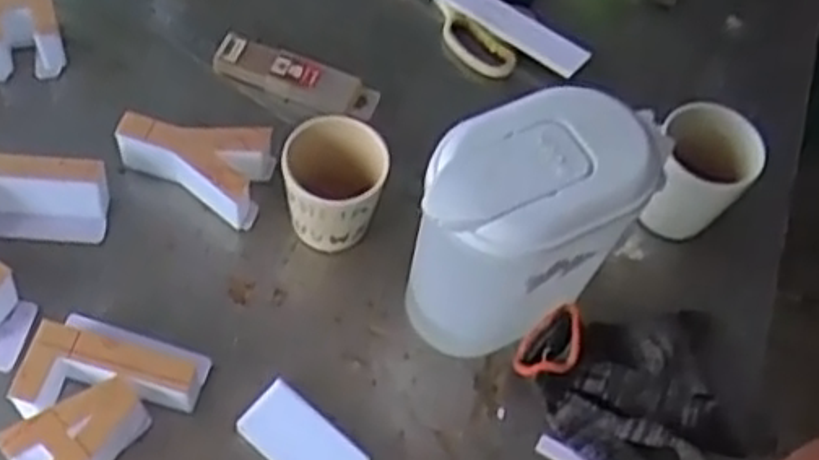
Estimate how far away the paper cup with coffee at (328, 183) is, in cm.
72.1
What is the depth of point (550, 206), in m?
0.60
